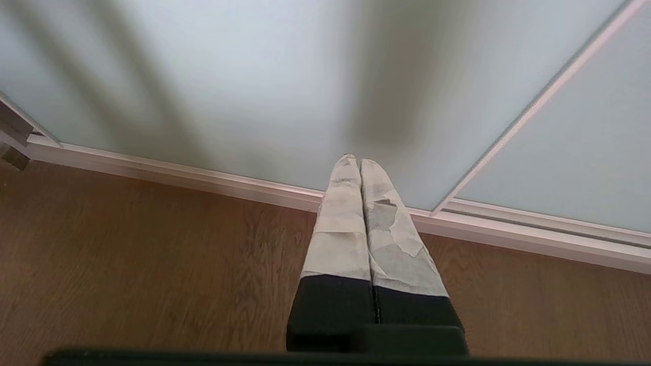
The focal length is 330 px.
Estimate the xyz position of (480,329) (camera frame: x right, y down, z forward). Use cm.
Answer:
(34.7, 32.6, 72.1)

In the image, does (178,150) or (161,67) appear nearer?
(161,67)

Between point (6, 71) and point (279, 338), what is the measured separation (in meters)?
0.663

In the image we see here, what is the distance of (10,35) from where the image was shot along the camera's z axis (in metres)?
0.456

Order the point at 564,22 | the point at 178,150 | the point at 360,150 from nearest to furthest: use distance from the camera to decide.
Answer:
1. the point at 564,22
2. the point at 360,150
3. the point at 178,150

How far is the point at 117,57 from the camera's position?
1.512ft

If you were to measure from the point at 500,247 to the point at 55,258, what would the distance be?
1063mm

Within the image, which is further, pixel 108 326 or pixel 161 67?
pixel 108 326

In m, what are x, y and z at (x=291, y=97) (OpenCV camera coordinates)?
(-0.050, -0.126, 0.475)

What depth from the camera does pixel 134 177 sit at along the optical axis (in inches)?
32.59

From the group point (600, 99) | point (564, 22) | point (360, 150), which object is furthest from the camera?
point (360, 150)

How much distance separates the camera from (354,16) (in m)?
0.340

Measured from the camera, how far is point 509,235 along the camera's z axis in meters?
0.774

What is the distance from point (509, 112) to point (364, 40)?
8.70 inches

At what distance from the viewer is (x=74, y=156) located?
2.598 feet

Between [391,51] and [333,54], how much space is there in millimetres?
69

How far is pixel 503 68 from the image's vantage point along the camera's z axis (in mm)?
366

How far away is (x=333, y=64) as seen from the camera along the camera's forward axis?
40.4 cm

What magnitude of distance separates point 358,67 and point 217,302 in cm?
53.0

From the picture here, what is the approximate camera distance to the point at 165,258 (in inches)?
28.18

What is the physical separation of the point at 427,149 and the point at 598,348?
0.640 m

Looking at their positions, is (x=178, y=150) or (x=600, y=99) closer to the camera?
(x=600, y=99)

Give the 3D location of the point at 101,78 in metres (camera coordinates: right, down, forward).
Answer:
(-0.358, -0.168, 0.511)
